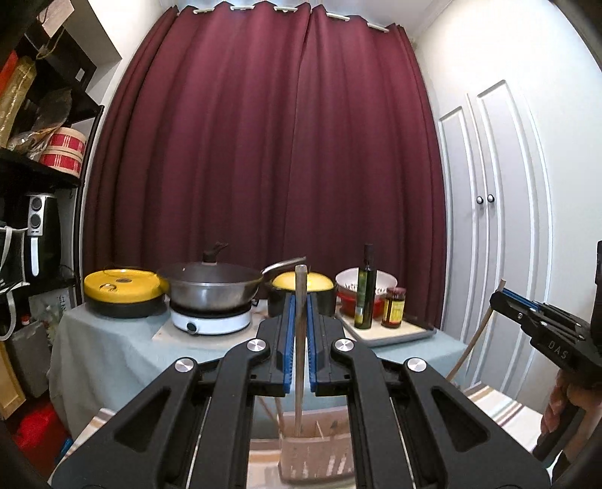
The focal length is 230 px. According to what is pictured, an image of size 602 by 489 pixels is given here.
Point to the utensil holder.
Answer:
(316, 451)

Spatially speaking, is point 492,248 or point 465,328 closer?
point 492,248

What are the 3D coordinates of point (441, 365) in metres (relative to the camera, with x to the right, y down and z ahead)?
(0.427, 0.369, 0.535)

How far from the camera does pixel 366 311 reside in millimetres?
674

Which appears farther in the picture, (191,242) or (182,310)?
(191,242)

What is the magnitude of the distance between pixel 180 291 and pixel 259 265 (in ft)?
1.69

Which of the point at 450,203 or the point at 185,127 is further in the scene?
the point at 450,203

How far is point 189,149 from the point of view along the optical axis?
91.3cm

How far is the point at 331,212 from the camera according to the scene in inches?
40.37

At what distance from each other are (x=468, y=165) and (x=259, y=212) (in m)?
1.06

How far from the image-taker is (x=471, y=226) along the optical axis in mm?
896

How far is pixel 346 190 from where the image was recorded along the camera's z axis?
1050 mm

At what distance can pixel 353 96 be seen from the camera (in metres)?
1.03

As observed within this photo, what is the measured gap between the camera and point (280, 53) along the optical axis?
96.0 centimetres

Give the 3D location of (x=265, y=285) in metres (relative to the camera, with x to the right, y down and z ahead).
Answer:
(-0.110, 0.129, 0.695)

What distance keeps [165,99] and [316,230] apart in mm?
1034

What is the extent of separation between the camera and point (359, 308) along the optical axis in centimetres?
68.2

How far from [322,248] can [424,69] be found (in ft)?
4.68
